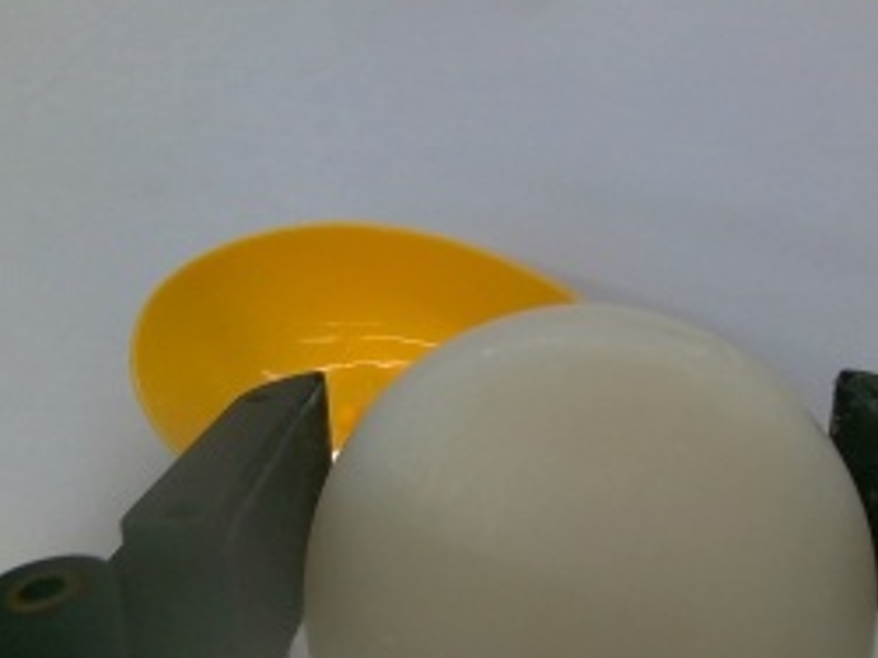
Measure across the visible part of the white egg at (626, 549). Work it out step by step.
True span ≈ 5.9 cm
Edge pixels: (313, 549), (869, 549)
Apparent span = 869 - 313 = 556 px
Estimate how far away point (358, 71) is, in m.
0.301
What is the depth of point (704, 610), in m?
0.070
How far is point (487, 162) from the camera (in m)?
0.267
